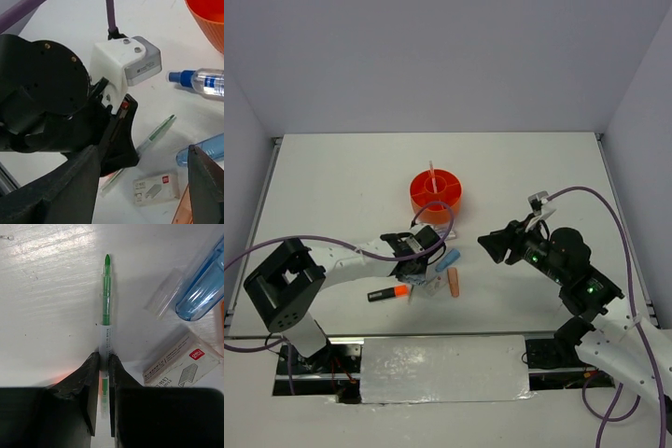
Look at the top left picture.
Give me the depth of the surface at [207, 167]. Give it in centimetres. 10.8 centimetres
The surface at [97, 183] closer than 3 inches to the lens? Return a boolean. False
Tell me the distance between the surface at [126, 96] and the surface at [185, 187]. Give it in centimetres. 12.9 centimetres
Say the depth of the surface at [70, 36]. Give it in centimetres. 63.8 centimetres
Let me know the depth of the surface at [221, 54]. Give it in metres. 0.411 metres
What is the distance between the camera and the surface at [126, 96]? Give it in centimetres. 32.6 centimetres
